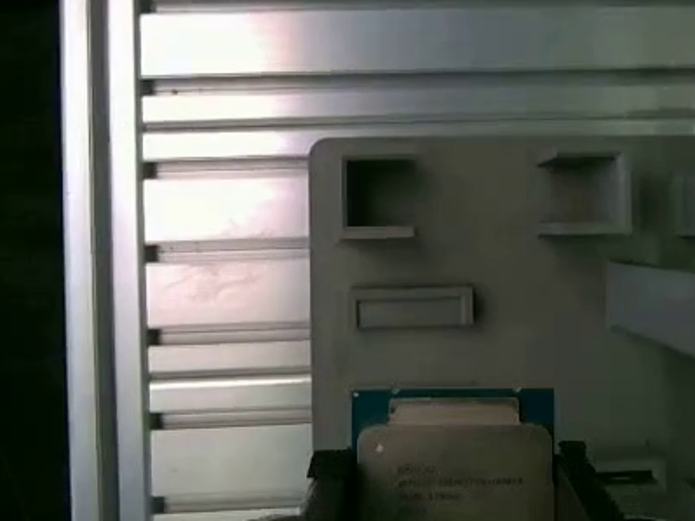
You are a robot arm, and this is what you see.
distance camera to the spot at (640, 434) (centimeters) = 32.9
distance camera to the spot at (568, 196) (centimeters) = 32.4
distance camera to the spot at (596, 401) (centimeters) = 32.9
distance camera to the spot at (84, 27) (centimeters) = 33.5
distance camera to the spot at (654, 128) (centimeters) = 32.8
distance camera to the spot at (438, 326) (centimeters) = 32.8
